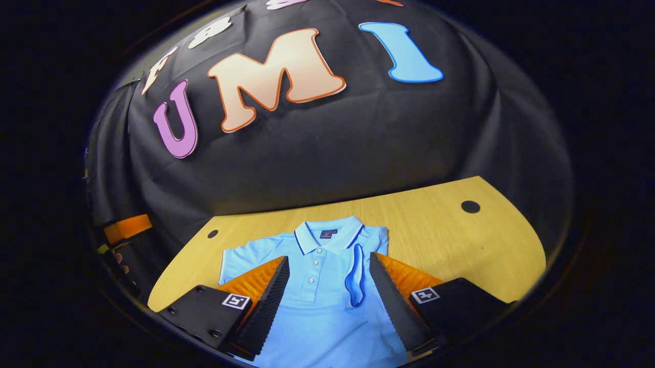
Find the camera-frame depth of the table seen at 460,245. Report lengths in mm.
219
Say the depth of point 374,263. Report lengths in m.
0.131
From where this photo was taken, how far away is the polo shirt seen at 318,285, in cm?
24.0
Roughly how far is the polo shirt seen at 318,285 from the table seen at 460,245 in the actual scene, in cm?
28.6
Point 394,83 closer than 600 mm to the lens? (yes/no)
Yes
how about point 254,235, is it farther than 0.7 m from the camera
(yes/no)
No
